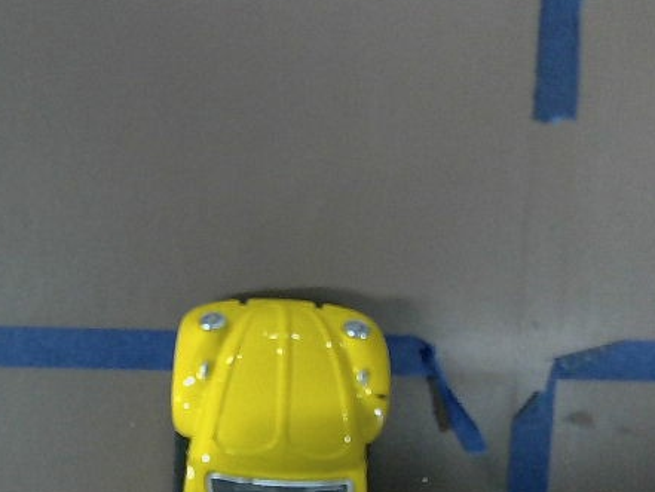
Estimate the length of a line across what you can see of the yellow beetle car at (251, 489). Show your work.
Physical size ≈ 3.8 cm
Endpoints: (183, 489), (366, 489)
Size in the image = 366 − 183 = 183 px
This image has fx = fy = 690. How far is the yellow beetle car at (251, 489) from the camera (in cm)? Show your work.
Distance = focal length × physical size ÷ size in the image = 690 × 3.8 ÷ 183 = 14.3 cm
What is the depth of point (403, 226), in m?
0.168
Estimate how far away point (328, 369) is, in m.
0.145
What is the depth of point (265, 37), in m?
0.164
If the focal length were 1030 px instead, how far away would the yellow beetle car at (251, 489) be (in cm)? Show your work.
Distance = focal length × physical size ÷ size in the image = 1030 × 3.8 ÷ 183 = 21.4 cm
